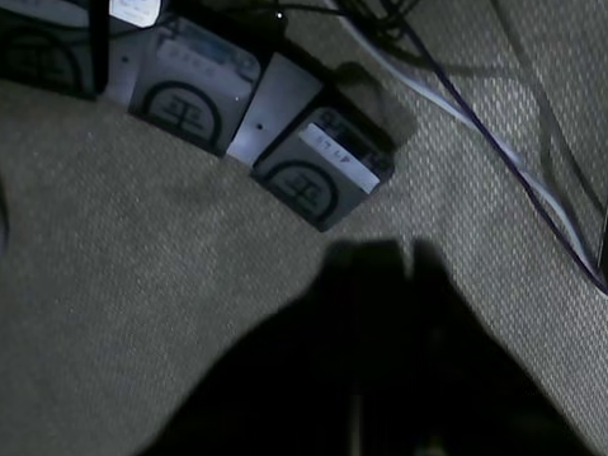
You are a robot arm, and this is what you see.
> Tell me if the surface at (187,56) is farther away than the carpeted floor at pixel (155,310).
no
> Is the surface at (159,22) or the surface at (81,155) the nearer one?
Comparing the surface at (159,22) with the surface at (81,155), the nearer to the camera is the surface at (159,22).
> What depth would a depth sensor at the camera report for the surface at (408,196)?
In camera coordinates, the surface at (408,196) has a depth of 60.6 cm.
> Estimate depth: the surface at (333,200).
The z-distance from the camera to the surface at (333,200) is 57.4 cm.
